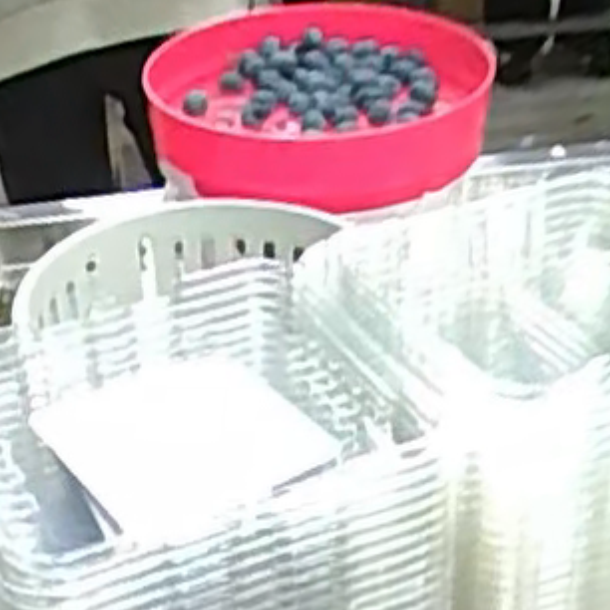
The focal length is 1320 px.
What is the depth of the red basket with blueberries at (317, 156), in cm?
78.8
